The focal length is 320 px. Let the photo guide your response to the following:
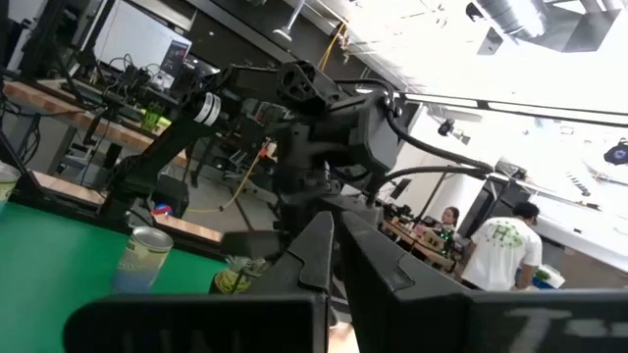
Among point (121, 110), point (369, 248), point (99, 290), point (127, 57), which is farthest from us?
point (127, 57)

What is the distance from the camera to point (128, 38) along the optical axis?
3351mm

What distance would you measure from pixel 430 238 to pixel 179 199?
9.043 feet

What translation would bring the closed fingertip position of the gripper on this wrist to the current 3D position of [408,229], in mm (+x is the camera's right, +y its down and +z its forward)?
(1125, 625, 3653)

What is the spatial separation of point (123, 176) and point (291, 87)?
499 mm

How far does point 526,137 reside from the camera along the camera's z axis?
451.1 centimetres

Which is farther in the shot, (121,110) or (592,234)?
(592,234)

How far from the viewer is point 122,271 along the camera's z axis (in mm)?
514

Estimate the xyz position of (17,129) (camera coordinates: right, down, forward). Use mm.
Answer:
(-1322, -203, 1425)

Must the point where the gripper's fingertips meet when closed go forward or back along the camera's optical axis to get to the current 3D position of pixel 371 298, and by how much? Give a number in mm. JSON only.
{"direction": "back", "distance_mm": 37}

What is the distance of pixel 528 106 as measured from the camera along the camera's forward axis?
2.996 meters

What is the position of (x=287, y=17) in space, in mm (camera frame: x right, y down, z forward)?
(-365, -2322, 4693)

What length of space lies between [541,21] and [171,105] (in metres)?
2.567

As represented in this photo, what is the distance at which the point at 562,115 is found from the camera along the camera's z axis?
2793mm

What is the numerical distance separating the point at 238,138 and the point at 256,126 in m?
0.316

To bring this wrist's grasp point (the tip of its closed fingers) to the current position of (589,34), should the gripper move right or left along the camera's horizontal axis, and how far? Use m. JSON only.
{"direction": "right", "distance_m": 1.844}

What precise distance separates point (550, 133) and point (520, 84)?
5.123ft

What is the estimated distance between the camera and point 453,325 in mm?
40

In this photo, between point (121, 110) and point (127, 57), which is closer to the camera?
point (121, 110)

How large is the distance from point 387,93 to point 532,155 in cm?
527.4

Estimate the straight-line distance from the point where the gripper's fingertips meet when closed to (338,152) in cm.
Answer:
19.7

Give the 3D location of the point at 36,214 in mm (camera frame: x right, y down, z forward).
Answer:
(-524, 75, 605)

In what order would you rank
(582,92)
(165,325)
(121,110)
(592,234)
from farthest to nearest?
(592,234) > (582,92) > (121,110) > (165,325)

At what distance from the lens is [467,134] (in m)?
4.910

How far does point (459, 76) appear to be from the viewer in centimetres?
388.8

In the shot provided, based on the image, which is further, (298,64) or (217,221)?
(217,221)

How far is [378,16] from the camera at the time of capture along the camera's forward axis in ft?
12.629
